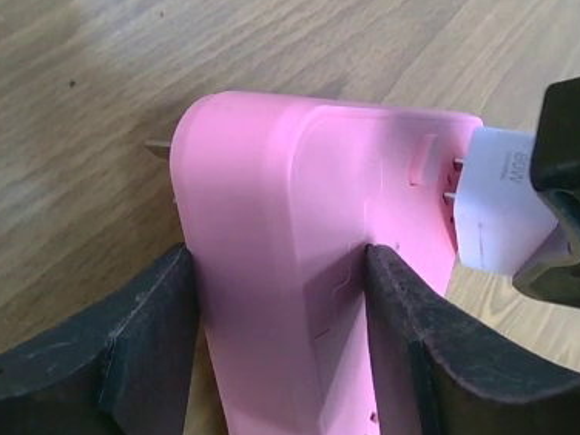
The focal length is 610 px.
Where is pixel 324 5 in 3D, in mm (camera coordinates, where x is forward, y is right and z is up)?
(205, 12, 73)

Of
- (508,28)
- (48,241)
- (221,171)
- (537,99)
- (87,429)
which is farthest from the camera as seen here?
(537,99)

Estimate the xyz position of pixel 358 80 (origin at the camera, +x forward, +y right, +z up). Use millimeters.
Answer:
(217, 25, 50)

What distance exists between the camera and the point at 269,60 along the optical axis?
0.189m

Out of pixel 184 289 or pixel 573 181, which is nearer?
pixel 573 181

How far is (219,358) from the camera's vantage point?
146mm

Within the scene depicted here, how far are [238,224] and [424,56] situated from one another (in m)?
0.155

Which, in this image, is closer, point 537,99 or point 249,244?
point 249,244

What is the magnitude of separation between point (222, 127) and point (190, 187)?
1.4 centimetres

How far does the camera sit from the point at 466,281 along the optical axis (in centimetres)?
26.6

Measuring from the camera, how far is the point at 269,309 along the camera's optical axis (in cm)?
13.0

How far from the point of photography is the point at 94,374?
7.8 cm

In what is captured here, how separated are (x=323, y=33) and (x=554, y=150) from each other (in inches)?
4.94

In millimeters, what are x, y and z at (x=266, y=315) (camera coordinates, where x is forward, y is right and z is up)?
(131, -5, -21)

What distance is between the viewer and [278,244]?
0.121 m

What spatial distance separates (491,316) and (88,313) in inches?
8.73

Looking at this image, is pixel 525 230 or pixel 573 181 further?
pixel 525 230

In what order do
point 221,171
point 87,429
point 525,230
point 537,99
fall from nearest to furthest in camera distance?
point 87,429 < point 221,171 < point 525,230 < point 537,99

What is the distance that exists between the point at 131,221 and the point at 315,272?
5.6cm

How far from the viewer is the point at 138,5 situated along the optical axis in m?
0.159

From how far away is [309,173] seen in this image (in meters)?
0.121

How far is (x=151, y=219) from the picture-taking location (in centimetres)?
16.2

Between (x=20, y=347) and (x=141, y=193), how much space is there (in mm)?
77
